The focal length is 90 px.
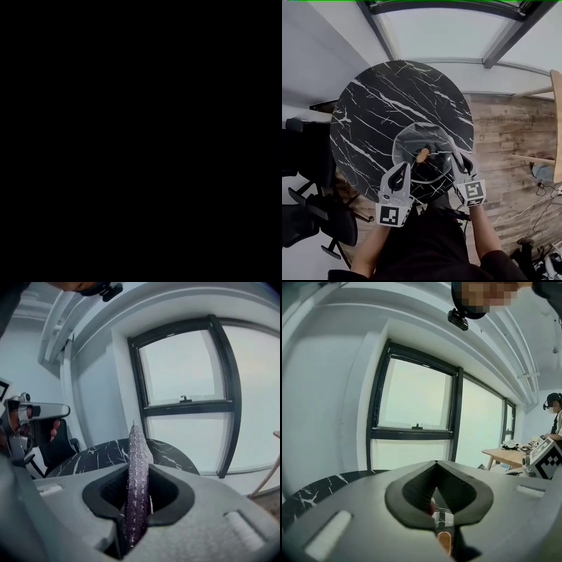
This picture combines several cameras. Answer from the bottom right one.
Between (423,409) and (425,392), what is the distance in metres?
0.19

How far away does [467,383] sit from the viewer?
113.4cm

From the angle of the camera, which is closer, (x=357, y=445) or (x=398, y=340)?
(x=357, y=445)

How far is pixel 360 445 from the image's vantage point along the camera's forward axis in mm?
521

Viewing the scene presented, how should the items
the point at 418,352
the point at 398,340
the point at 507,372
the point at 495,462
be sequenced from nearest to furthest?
the point at 398,340 < the point at 418,352 < the point at 507,372 < the point at 495,462

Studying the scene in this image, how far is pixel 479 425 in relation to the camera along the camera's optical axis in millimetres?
1290

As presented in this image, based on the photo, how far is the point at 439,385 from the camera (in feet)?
3.28

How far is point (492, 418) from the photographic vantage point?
143.3 centimetres

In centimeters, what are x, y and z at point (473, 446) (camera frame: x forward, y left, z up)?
(126.7, -81.3, -40.8)

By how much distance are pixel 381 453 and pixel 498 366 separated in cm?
196.6

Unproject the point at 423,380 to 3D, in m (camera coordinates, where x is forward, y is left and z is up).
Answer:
(0.930, -0.015, 0.454)

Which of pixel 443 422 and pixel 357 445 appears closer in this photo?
pixel 357 445

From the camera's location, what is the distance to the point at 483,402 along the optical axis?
1.30 metres

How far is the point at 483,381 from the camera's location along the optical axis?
1182 millimetres

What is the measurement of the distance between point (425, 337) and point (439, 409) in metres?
0.76

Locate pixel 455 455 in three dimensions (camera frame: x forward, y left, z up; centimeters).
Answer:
(103.4, -41.0, -41.9)

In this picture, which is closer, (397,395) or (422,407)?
(397,395)

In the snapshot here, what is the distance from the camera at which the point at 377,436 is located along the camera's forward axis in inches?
30.34

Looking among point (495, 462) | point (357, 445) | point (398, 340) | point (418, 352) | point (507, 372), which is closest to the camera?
point (357, 445)

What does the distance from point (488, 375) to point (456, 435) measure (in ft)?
3.22

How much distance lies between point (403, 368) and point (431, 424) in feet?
2.23

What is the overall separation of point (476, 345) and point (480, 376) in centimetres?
47.2

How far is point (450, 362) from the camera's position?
0.93 m
